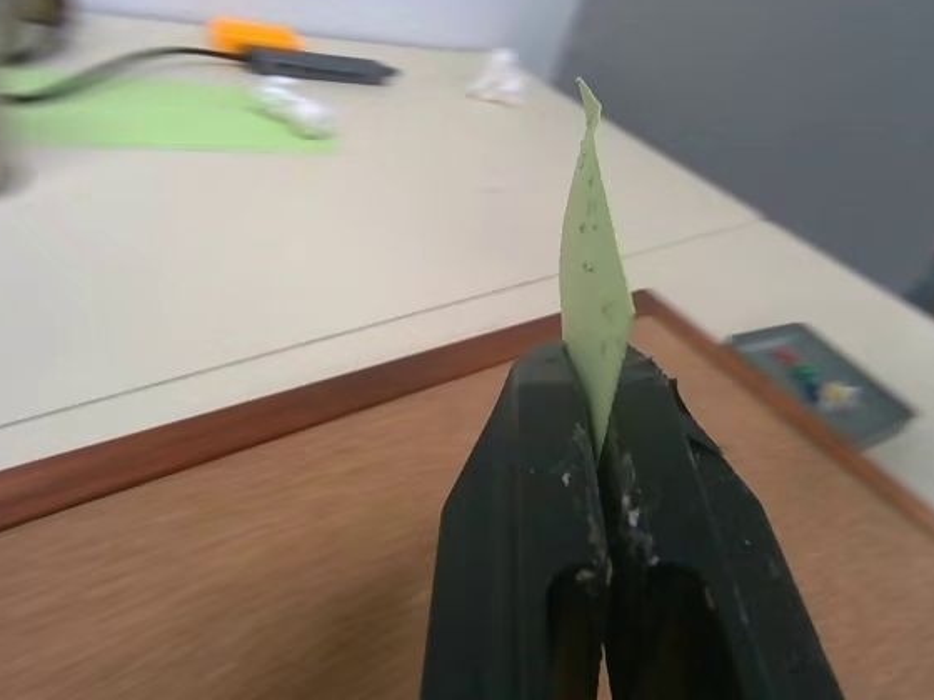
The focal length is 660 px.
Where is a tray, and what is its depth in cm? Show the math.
Position in the image: (769, 347)
Edges: (759, 329), (896, 436)
Size in pixels = √((896 − 759)² + (436 − 329)²) = 174 px
True size ≈ 9.8 cm
Depth = focal length × true size / size in pixels = 660 × 9.8 / 174 = 37.2 cm
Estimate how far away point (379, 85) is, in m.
0.59
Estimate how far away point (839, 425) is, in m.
0.35
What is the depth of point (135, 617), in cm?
15.7
